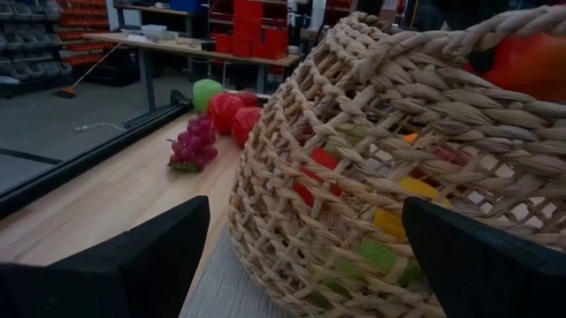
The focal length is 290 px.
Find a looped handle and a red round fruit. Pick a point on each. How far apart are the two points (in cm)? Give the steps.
Looped handle: pixel (541, 20), depth ~ 9.6 cm
Red round fruit: pixel (248, 115), depth ~ 53.2 cm
Gap in the image plane ~ 15.9 cm
Depth gap = 53.2 - 9.6 = 43.6 cm
Straight-line distance = sqrt(gap in the image plane**2 + depth gap**2) = sqrt(15.9**2 + 43.6**2) = 46.4 cm
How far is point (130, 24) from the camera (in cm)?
463.3
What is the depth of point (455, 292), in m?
0.080
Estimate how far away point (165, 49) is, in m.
2.251
